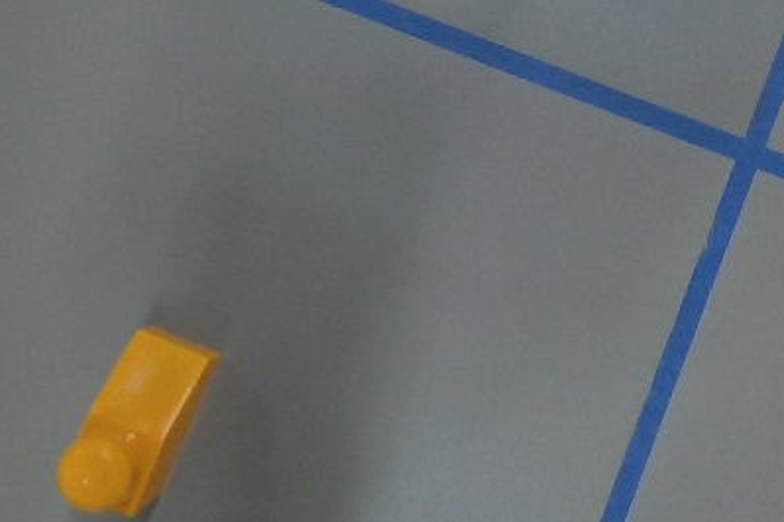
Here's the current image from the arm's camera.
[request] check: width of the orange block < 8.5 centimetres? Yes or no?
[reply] Yes
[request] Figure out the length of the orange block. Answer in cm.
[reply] 7.1
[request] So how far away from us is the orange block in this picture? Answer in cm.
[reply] 35.5
